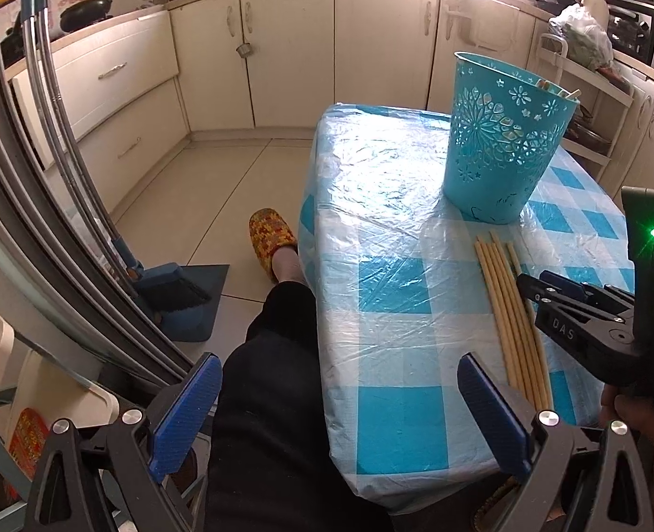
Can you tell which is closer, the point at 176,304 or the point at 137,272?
the point at 137,272

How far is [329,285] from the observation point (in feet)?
0.738

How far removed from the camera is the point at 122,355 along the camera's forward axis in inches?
12.43

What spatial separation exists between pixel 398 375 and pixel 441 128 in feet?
1.316

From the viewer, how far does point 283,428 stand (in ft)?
0.615

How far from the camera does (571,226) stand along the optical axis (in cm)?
27.5

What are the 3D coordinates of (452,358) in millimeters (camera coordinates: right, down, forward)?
(86, 64, 181)

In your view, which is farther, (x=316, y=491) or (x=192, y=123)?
(x=192, y=123)

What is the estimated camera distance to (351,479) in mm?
134

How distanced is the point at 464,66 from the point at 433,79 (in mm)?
919

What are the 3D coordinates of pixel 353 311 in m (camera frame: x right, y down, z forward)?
(0.019, 0.032, 0.209)

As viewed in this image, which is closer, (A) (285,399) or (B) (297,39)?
(A) (285,399)

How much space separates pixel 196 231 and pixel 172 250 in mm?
102

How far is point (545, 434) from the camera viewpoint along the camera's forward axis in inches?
2.09

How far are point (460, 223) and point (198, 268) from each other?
2.368ft

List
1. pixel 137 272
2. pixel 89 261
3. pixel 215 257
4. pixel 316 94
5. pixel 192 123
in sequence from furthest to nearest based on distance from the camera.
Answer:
1. pixel 192 123
2. pixel 316 94
3. pixel 215 257
4. pixel 137 272
5. pixel 89 261

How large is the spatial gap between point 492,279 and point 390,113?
347mm

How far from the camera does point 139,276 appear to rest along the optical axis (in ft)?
1.626

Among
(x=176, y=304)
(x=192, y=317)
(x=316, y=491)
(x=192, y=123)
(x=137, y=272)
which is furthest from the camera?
(x=192, y=123)

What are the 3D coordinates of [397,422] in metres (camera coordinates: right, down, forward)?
(0.042, 0.094, 0.155)

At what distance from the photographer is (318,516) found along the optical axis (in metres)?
0.141

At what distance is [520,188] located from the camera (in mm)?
232

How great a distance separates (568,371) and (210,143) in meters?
1.542
